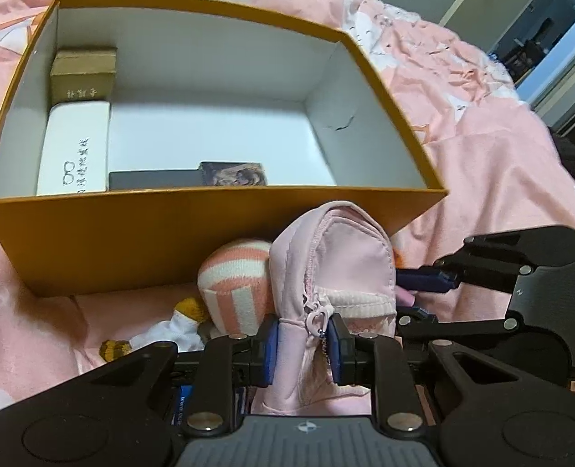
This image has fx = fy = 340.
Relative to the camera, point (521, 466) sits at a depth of 3.7 centimetres.
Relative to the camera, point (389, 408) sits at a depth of 6.2 centimetres.
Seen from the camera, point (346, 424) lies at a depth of 5.9 centimetres.
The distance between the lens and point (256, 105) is 36.9 centimetres.
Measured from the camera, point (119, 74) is 28.1 centimetres away.
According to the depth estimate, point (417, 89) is 54.4 centimetres from the camera.
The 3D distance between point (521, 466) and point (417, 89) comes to 62.1 centimetres.
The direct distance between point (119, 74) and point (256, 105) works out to 15.9 centimetres.
